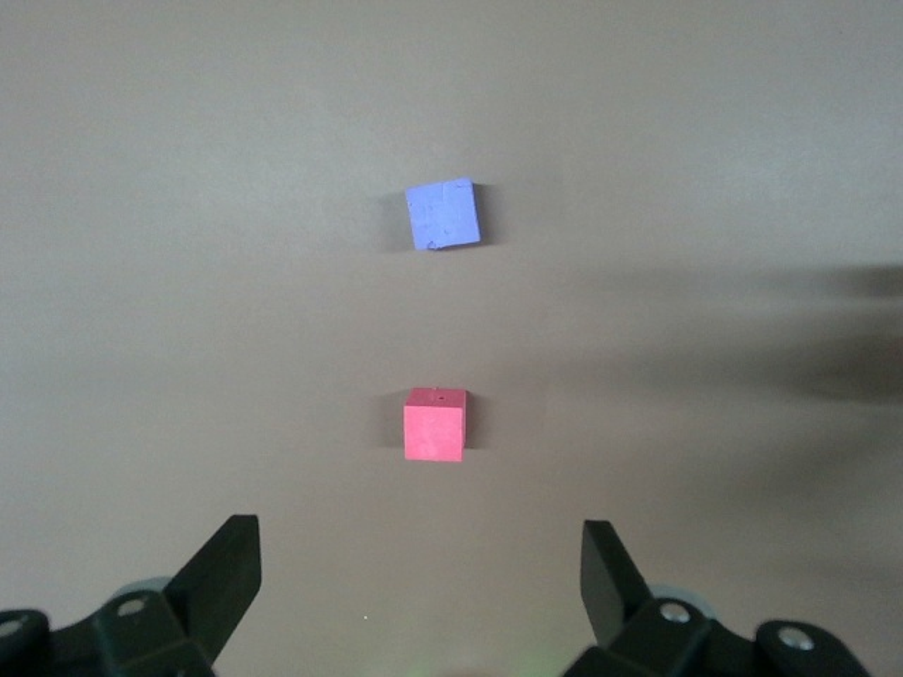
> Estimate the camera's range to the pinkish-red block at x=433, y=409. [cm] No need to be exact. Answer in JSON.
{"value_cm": 56}
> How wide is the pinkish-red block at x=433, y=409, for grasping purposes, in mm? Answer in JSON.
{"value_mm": 64}
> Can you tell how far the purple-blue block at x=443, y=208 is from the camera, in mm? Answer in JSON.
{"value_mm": 509}
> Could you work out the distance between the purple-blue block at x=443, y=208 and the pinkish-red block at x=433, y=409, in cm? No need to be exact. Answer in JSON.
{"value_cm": 20}
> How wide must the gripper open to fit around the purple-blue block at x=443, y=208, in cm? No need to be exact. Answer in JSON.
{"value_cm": 6}
